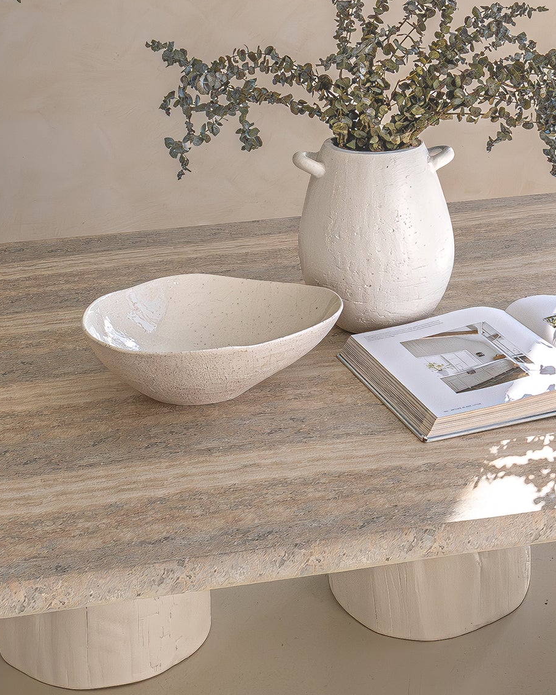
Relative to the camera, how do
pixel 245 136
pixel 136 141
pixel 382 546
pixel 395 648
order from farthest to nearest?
pixel 136 141 > pixel 395 648 > pixel 245 136 > pixel 382 546

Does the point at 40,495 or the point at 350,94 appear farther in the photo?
the point at 350,94

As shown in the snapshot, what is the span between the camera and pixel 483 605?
227 centimetres

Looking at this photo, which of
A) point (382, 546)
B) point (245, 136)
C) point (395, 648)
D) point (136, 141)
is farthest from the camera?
point (136, 141)

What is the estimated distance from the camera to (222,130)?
11.9 ft

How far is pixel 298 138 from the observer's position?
3688 mm

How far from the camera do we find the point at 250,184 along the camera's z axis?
3725 millimetres

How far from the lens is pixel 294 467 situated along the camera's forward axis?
4.31ft

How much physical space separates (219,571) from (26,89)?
8.71 feet

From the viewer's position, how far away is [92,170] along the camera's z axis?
3669 millimetres

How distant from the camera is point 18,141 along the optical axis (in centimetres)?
362

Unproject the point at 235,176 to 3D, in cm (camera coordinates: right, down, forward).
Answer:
(-12, -49, 372)

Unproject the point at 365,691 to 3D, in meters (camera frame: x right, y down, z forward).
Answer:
(0.14, 0.55, 2.14)

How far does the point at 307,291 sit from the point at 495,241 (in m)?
0.47

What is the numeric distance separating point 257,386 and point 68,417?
0.71ft

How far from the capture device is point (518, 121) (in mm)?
1497

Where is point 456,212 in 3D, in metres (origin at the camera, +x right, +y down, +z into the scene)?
(0.29, -0.22, 2.11)

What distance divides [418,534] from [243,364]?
31 cm

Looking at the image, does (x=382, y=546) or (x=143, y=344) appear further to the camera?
(x=143, y=344)

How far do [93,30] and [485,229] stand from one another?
73.4 inches

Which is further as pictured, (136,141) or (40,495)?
(136,141)

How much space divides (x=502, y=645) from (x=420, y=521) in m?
1.12

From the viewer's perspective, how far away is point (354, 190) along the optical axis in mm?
1586
